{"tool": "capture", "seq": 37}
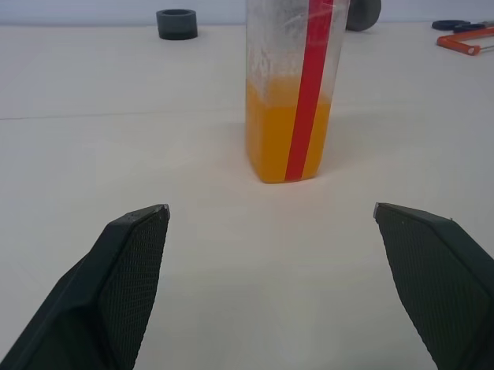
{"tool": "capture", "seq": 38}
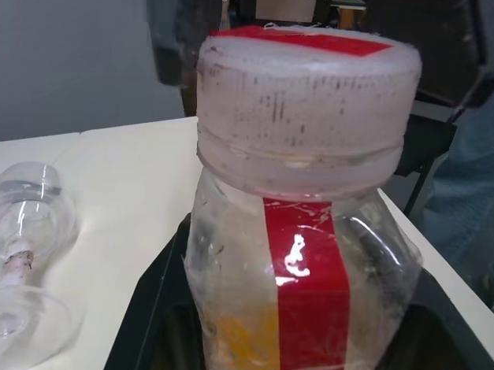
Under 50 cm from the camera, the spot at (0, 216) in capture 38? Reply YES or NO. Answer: YES.
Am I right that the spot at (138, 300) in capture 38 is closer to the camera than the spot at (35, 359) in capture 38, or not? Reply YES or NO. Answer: YES.
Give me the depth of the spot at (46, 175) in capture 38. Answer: Around 28.2 cm.
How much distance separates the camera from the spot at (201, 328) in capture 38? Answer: About 6.1 cm.
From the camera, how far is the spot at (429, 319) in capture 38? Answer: Somewhere near 6.0 cm.
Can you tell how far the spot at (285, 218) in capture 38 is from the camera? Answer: The depth is 5.6 cm.
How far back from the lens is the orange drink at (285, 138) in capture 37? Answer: It's about 18.4 cm away.
